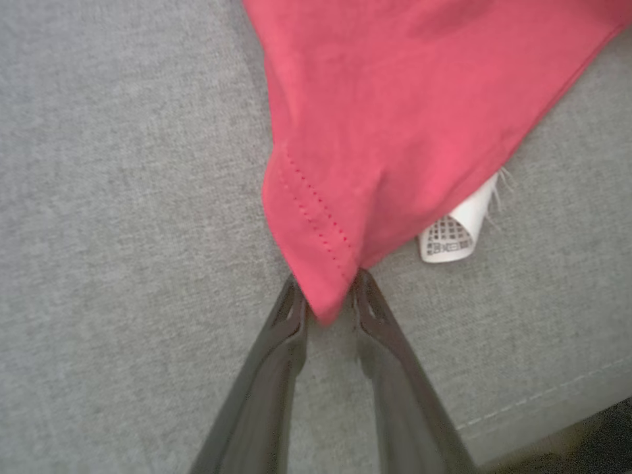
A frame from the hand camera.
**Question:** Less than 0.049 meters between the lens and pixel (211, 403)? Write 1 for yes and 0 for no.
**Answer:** 0

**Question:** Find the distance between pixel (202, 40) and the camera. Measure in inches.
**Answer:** 4.7 inches

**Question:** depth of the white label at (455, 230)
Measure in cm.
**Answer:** 10.4 centimeters

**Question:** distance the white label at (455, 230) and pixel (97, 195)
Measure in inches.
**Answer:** 4.5 inches

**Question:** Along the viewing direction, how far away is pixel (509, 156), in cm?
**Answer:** 10.8 centimeters

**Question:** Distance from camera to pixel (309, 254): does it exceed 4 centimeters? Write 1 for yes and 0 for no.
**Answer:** 1

